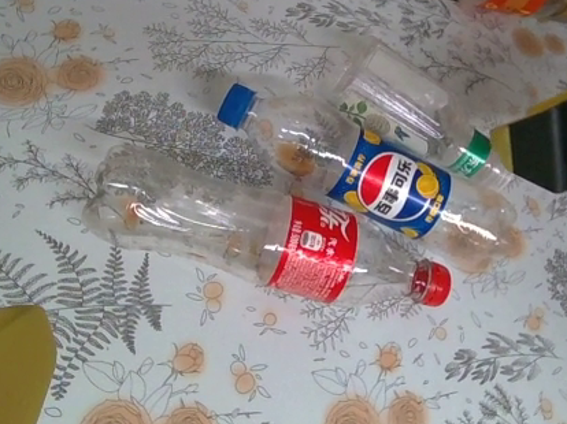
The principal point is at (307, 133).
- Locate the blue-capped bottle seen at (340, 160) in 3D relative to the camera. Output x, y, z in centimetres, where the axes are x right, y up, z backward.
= (2.3, -1.9, -37.1)
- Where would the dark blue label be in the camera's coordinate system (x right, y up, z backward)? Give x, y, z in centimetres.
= (5.7, -3.7, -37.1)
